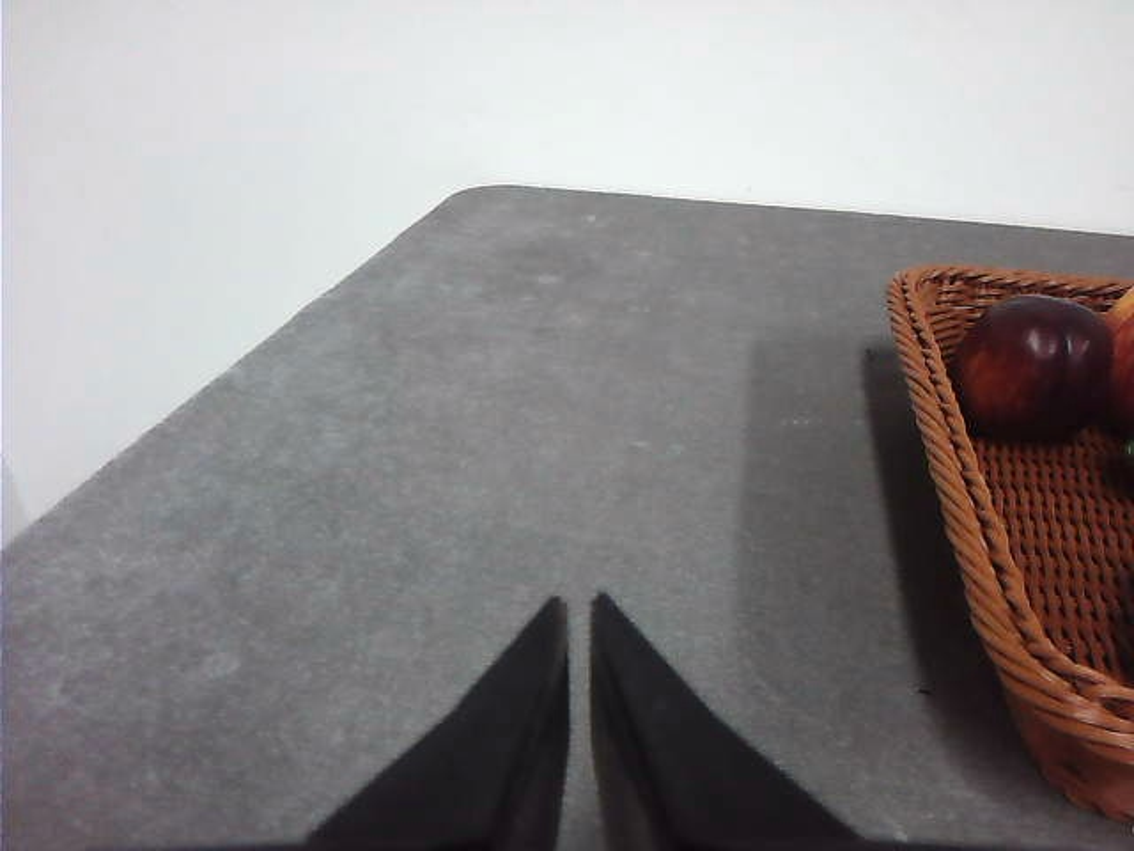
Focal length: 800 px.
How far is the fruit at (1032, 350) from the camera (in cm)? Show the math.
True size: about 6.1 cm
Opposite edges: (1027, 439), (1036, 297)
Size in the image = sqrt((1036 - 1027)^2 + (439 - 297)^2) = 142 px
Depth = focal length * true size / size in the image = 800 * 6.1 / 142 = 34.4 cm
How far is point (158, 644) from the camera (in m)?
0.266
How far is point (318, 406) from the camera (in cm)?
39.9
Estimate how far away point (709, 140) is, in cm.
69.1
